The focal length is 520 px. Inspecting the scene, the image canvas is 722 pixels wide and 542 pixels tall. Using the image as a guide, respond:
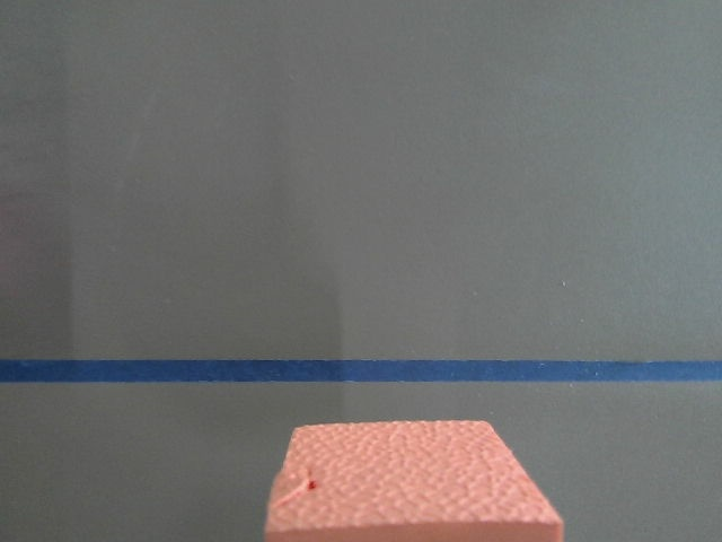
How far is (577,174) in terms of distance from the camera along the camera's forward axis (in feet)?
0.817

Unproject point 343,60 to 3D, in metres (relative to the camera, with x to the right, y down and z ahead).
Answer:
(-0.008, -0.098, 0.241)

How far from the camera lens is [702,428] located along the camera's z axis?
251mm

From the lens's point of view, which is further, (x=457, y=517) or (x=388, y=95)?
(x=388, y=95)

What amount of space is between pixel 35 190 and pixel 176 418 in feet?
0.382

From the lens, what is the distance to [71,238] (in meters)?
0.228

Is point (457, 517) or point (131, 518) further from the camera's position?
point (131, 518)

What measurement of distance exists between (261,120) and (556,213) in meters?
0.144

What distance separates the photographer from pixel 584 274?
0.248m

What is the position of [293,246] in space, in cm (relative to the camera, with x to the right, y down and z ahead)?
(-3.0, -1.2, 23.6)

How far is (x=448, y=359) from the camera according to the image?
0.791 ft

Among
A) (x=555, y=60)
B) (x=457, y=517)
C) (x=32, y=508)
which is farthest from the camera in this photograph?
(x=555, y=60)

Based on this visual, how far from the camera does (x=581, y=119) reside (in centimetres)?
25.0

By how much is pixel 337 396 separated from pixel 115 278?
11.1 cm

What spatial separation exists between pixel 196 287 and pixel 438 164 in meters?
0.123

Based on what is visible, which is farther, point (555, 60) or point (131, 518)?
point (555, 60)

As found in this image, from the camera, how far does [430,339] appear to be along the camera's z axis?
0.240m

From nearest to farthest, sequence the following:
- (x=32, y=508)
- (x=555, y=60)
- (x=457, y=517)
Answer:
(x=457, y=517) < (x=32, y=508) < (x=555, y=60)

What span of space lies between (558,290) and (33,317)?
235 mm

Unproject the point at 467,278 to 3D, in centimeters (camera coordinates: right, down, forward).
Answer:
(4.9, 0.2, 24.3)

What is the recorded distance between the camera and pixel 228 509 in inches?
9.07

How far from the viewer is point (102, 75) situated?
0.758ft
